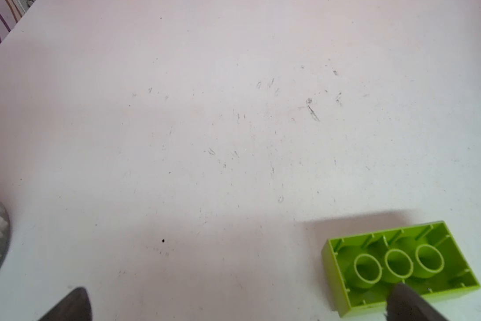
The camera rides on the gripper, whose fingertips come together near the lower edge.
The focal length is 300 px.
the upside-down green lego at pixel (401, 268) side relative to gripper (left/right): right
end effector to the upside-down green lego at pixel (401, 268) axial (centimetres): 4.4
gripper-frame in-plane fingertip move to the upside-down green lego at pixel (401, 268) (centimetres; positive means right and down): [8.5, 3.5]
